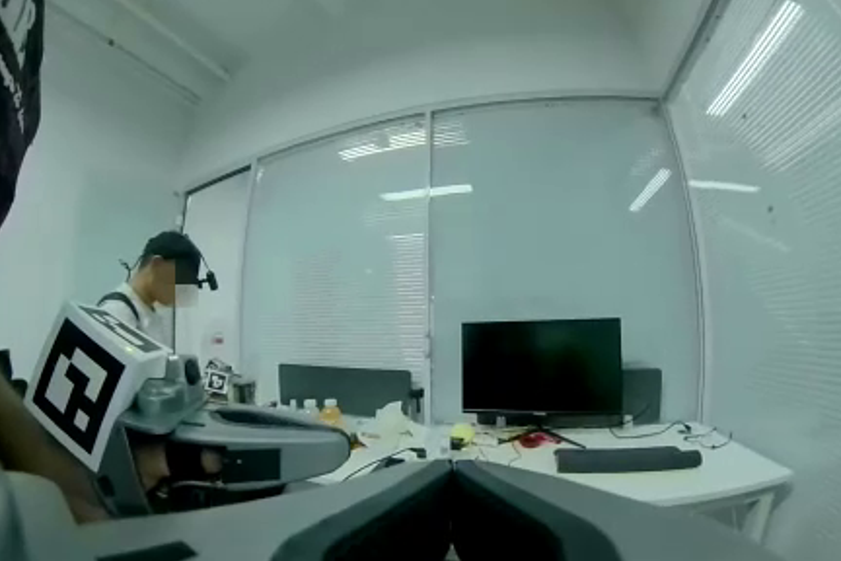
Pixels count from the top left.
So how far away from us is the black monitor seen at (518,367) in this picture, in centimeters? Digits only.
111.9
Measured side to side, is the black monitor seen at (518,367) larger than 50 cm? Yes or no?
no
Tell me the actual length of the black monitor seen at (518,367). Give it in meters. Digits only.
0.616
